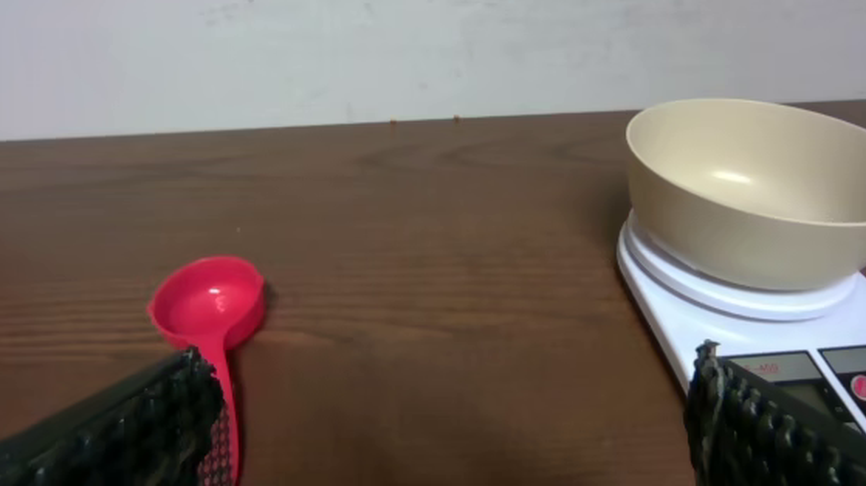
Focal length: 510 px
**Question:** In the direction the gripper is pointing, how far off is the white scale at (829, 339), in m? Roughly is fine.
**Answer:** 0.15 m.

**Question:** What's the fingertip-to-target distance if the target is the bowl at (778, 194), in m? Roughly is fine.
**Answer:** 0.37 m.

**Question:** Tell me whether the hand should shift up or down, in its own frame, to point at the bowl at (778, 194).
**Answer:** Down.

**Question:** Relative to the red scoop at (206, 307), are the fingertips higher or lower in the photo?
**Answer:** Lower.

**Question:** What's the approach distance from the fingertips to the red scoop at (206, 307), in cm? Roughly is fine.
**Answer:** 20 cm.

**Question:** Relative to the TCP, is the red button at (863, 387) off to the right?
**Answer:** Yes.

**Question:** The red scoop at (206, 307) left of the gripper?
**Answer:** Yes.

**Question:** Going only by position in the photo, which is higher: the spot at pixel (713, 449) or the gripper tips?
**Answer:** The gripper tips.

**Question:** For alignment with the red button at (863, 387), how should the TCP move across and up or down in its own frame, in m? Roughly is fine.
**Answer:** Right: 0.21 m, then down: 0.13 m.

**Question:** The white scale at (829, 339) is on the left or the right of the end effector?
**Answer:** Right.

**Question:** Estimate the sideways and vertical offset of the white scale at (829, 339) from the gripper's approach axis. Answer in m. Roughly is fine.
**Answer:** Right: 0.21 m, then down: 0.12 m.

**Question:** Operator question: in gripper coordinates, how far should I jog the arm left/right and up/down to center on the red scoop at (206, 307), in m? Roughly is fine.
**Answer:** Left: 0.16 m, then down: 0.13 m.

